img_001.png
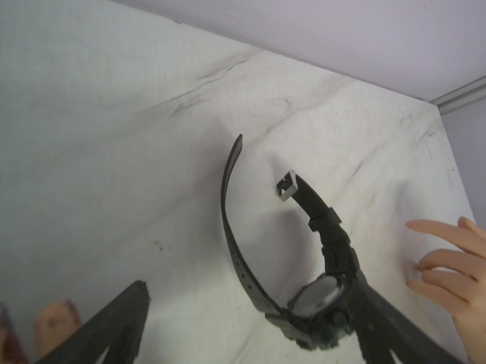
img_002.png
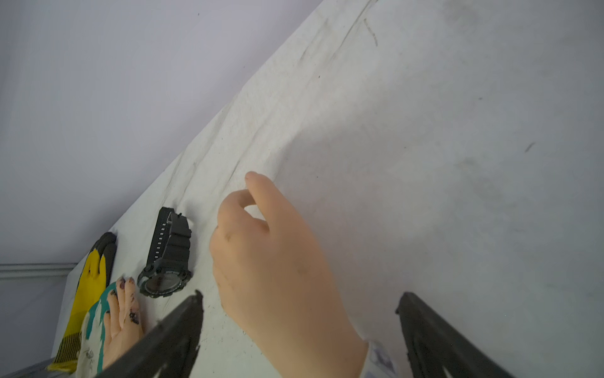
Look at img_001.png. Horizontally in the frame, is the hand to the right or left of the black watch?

Left

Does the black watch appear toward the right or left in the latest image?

Left

